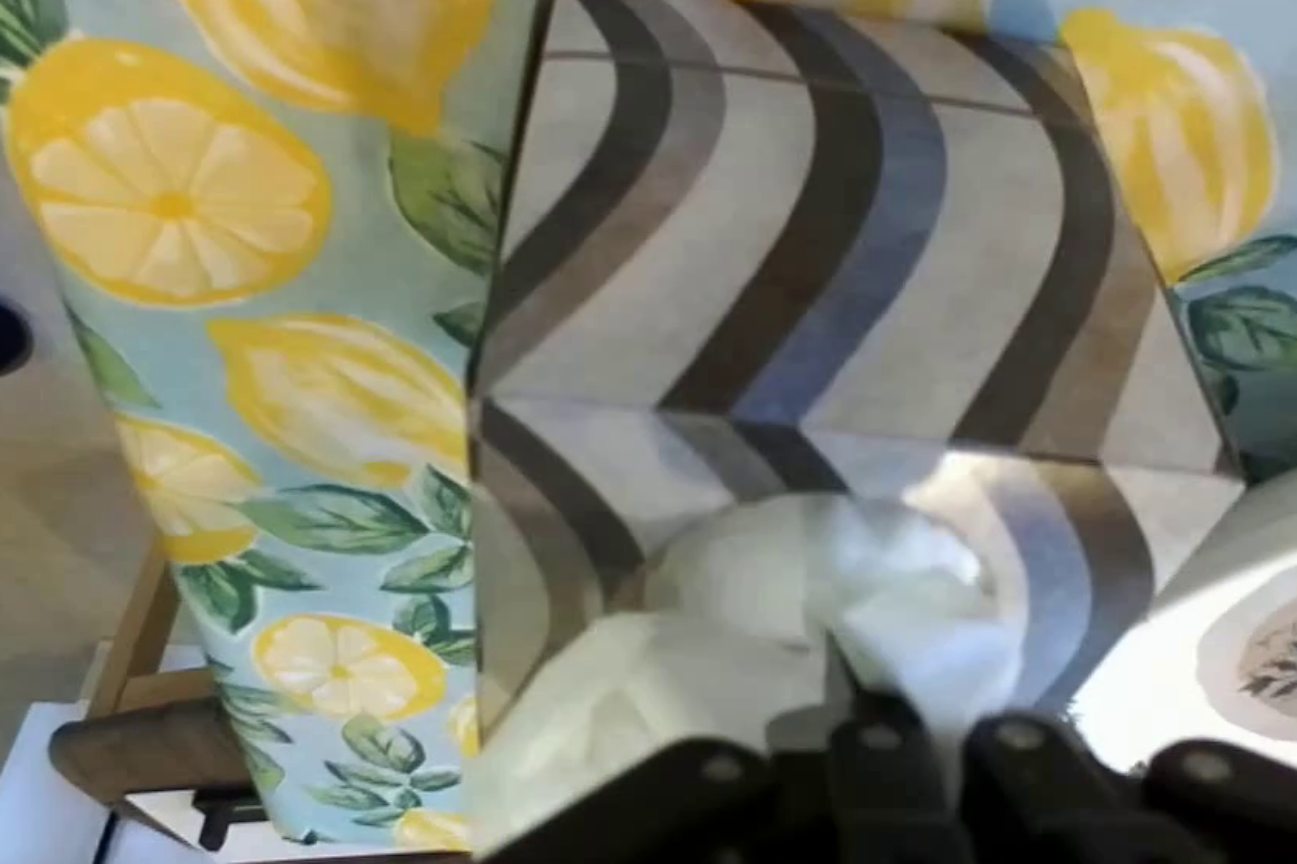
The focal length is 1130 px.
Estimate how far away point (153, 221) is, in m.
0.289
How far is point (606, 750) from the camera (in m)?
0.157
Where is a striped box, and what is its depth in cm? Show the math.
Pixel: (830, 299)
Edges: (478, 362), (1183, 347)
Apparent span = sqrt((1183 - 478)**2 + (362 - 347)**2) = 705 px
Physical span ~ 10.9 cm
Depth = focal length * physical span / apparent span = 1130 * 10.9 / 705 = 17.5 cm
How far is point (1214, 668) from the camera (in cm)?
42.2
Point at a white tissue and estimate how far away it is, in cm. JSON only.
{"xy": [796, 569], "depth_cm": 16.1}
